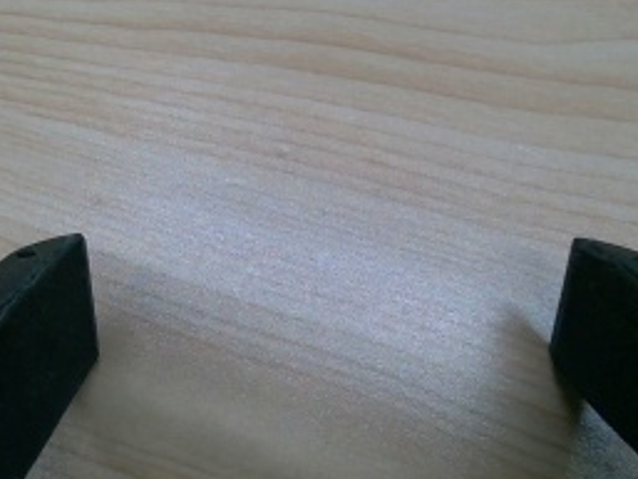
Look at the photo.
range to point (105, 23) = 13 centimeters
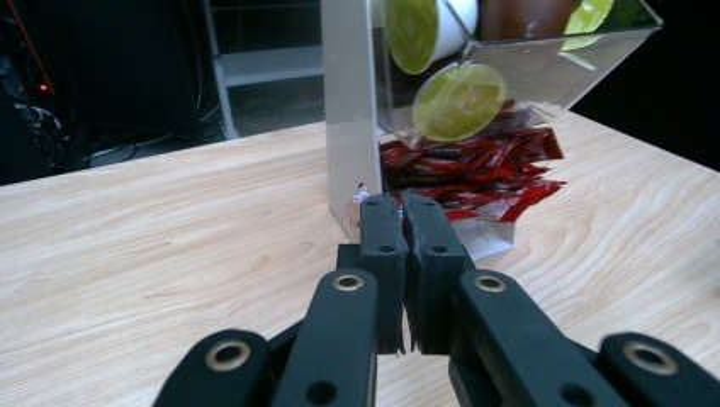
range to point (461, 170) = 24 centimeters
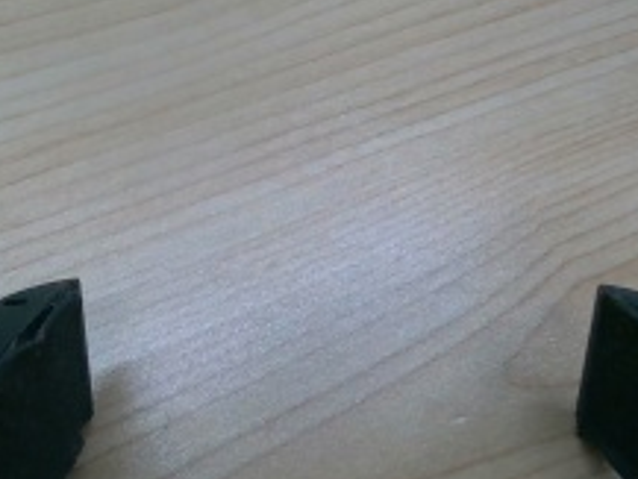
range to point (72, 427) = 8 centimeters
